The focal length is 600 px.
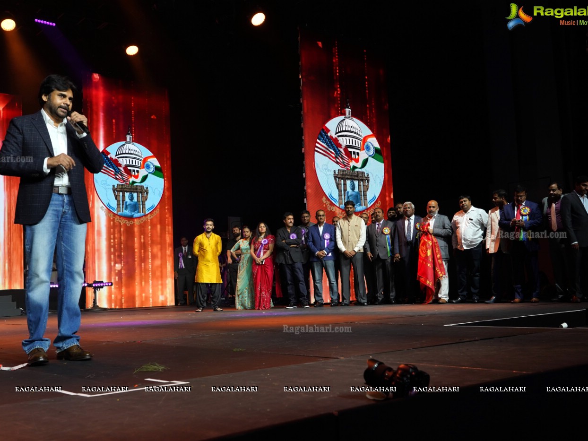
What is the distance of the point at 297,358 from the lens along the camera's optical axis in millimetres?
2561

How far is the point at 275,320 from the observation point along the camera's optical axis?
5483 millimetres

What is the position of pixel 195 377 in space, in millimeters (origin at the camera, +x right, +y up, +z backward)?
(-346, -553, -2095)

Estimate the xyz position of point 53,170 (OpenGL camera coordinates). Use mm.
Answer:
(-1117, 231, -2758)

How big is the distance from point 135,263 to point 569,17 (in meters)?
8.16

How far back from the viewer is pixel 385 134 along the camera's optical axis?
33.6 feet

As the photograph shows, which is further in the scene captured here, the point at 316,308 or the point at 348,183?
the point at 348,183

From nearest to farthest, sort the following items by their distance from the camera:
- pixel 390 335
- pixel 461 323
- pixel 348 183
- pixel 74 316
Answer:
1. pixel 74 316
2. pixel 390 335
3. pixel 461 323
4. pixel 348 183

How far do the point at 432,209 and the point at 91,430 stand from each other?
7.00 meters

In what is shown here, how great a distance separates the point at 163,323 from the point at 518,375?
14.1 feet

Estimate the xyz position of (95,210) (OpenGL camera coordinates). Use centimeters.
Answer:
(-348, 17, -1041)

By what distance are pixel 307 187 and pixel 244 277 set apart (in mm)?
1633

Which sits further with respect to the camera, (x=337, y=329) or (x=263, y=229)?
(x=263, y=229)

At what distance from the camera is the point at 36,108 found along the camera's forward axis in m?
10.9

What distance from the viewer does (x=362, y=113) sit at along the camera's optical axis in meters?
10.0

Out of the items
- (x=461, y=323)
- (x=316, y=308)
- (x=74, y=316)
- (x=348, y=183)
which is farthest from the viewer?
(x=348, y=183)

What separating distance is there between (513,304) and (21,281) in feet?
29.8

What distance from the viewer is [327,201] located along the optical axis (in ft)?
29.9

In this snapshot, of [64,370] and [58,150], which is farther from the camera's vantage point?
[58,150]

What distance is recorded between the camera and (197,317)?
21.1ft

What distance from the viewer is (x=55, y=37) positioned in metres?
10.4

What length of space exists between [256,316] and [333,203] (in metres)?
3.23

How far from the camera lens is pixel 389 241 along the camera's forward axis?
8394mm
